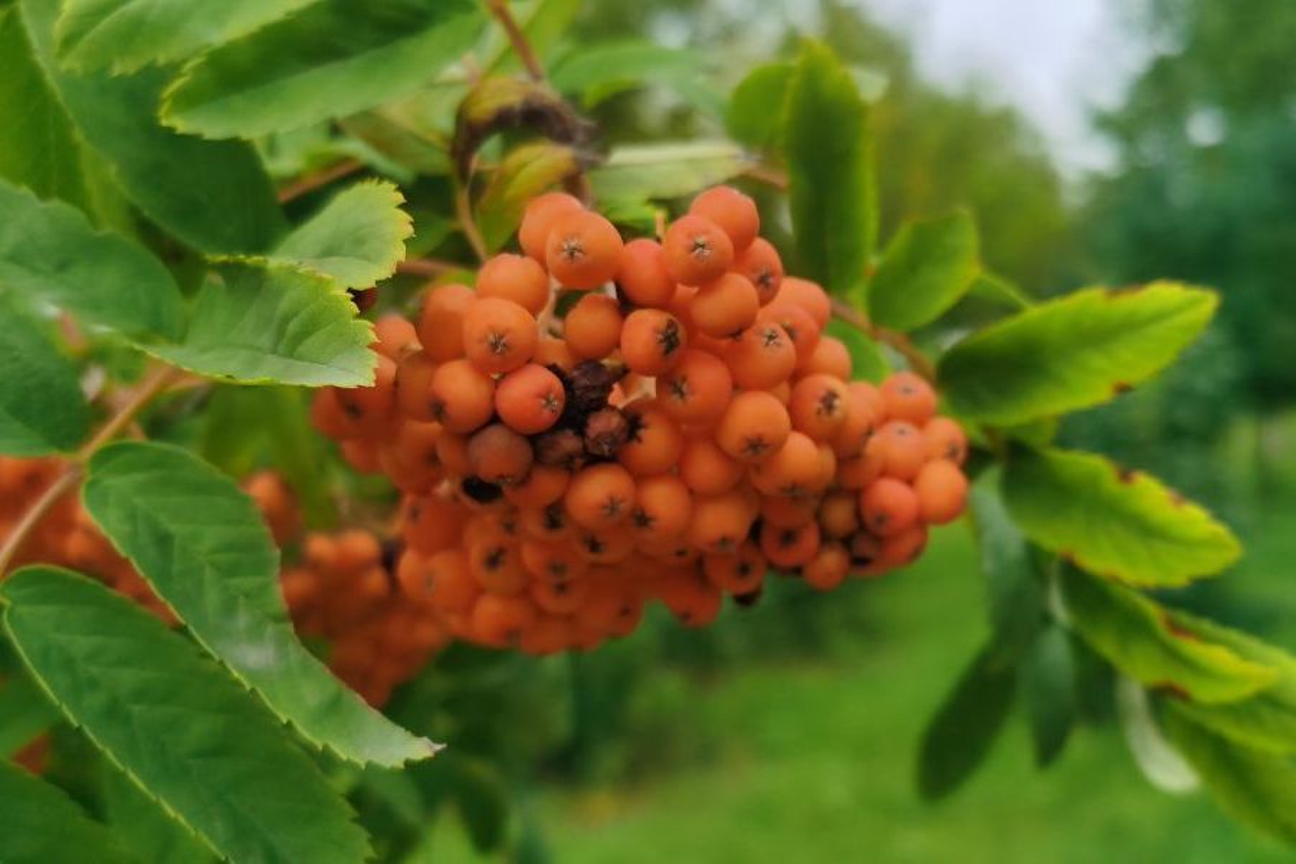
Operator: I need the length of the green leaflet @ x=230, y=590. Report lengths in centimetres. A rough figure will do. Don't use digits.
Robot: five centimetres
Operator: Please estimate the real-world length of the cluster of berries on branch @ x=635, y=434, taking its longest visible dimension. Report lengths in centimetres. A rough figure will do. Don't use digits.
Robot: eight centimetres
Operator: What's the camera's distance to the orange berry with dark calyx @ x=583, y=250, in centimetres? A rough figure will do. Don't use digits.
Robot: twenty-five centimetres
